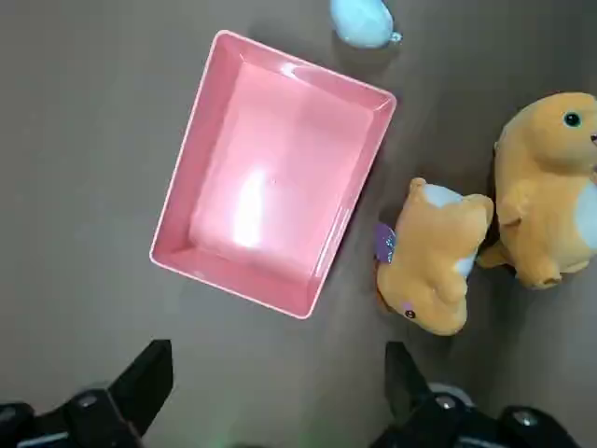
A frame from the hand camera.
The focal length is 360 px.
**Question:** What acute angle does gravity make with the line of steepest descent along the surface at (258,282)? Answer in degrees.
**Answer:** 5

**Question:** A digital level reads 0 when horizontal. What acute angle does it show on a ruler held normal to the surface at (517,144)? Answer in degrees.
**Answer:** 16

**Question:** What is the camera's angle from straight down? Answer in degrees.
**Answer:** 10

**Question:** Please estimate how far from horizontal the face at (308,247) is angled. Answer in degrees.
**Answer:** 1

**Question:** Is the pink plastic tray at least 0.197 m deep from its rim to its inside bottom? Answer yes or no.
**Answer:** No

